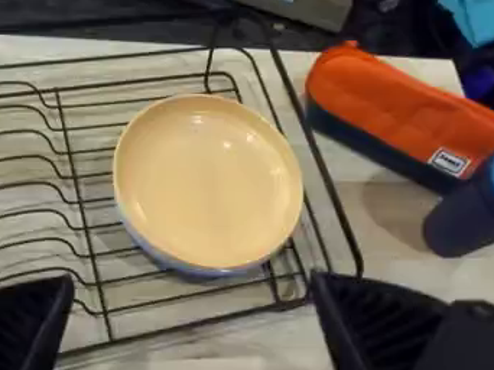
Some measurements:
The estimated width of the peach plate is 18 cm.
